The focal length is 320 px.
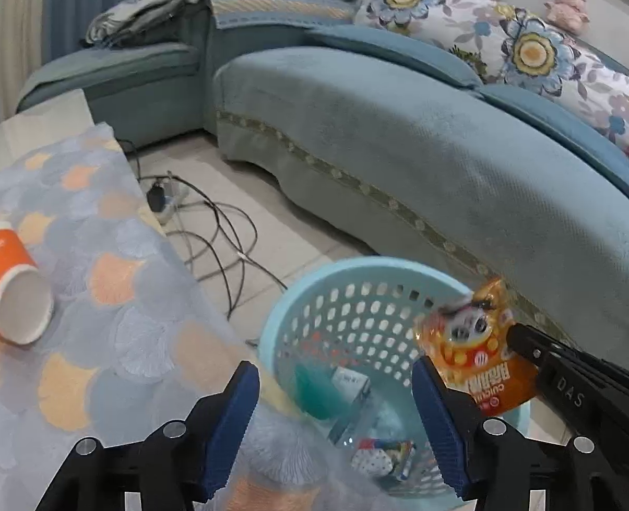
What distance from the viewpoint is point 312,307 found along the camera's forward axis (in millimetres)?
342

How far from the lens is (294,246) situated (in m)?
0.869

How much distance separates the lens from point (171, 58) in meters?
0.941

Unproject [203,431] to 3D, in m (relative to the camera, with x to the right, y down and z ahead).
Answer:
(-0.030, 0.045, 0.071)

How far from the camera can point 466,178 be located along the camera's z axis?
0.546 m

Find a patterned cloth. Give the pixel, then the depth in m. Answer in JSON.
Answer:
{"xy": [119, 337], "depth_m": 0.173}

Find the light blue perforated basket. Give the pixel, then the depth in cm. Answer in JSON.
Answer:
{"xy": [364, 280], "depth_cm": 36.8}

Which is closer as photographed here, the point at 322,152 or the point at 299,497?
the point at 299,497

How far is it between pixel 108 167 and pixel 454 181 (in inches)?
22.46

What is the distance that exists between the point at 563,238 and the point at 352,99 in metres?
0.521

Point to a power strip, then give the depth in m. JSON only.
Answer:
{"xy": [171, 197], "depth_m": 0.893}

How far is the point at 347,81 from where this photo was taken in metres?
0.692

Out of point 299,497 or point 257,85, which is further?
point 257,85

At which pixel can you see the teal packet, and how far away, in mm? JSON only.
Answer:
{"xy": [312, 392], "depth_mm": 432}

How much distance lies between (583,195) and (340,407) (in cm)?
59.6

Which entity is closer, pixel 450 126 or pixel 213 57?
pixel 450 126

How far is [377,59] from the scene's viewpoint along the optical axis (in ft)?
2.973

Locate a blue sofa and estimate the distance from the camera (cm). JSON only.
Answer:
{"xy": [442, 165], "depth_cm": 57.1}

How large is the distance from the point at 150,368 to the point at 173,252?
0.349 ft

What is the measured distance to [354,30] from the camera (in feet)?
3.258

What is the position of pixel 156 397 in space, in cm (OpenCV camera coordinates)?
(-8.9, 7.6, 15.0)

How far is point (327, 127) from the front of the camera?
2.423ft
